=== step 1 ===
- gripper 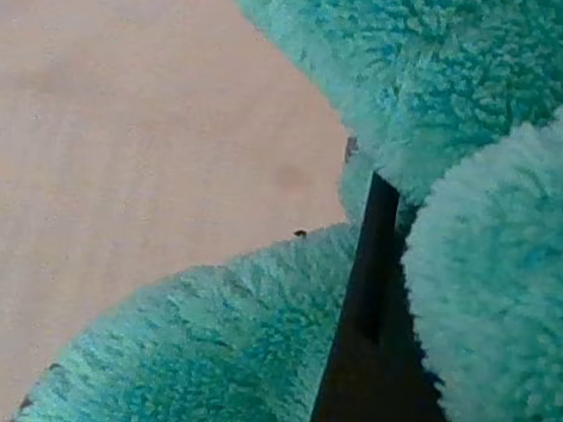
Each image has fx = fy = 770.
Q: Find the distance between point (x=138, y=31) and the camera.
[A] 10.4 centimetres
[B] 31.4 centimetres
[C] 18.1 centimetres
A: [B] 31.4 centimetres
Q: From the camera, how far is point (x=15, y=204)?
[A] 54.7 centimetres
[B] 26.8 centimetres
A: [B] 26.8 centimetres
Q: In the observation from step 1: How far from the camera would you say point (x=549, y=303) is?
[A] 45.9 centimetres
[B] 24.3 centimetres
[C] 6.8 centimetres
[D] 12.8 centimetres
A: [C] 6.8 centimetres
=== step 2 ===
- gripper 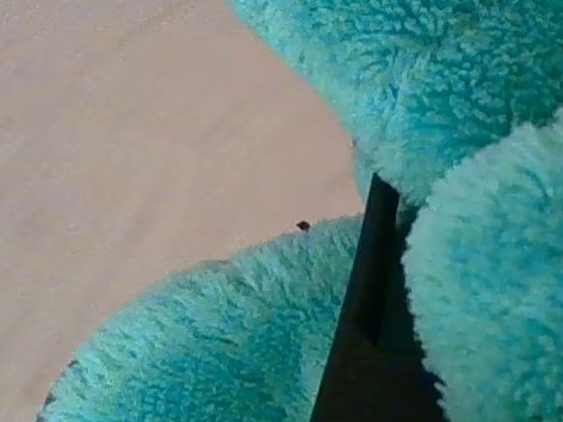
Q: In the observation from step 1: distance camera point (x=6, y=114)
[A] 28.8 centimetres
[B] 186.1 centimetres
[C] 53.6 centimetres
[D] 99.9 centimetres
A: [A] 28.8 centimetres
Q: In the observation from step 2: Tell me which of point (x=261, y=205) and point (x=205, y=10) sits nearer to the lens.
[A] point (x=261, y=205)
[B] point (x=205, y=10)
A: [A] point (x=261, y=205)
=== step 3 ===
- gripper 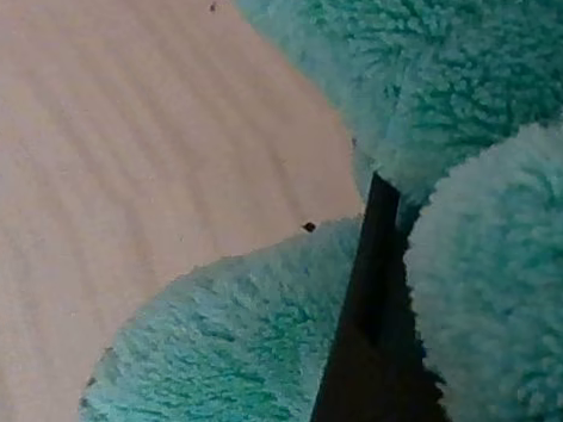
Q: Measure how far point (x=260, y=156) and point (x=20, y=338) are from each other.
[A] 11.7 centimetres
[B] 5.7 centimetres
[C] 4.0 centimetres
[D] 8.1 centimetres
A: [D] 8.1 centimetres
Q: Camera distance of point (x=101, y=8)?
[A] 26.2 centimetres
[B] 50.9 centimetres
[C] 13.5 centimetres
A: [A] 26.2 centimetres
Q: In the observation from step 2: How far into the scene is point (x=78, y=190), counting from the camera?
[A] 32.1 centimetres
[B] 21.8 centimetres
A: [A] 32.1 centimetres
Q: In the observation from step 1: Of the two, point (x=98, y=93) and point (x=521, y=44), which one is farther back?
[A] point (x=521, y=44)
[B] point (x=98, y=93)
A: [B] point (x=98, y=93)
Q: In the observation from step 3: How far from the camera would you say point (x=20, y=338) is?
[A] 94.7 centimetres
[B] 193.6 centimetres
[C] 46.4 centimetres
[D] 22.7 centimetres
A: [D] 22.7 centimetres
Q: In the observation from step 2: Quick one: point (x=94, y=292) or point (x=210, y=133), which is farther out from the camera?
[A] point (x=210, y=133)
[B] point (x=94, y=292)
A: [A] point (x=210, y=133)
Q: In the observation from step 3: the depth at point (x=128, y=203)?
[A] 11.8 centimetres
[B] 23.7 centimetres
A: [B] 23.7 centimetres
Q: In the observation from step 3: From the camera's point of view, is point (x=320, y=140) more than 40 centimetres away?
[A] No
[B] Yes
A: [A] No
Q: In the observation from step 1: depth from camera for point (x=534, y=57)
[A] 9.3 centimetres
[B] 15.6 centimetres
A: [A] 9.3 centimetres
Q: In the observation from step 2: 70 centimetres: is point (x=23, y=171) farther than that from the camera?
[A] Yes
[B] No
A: [B] No
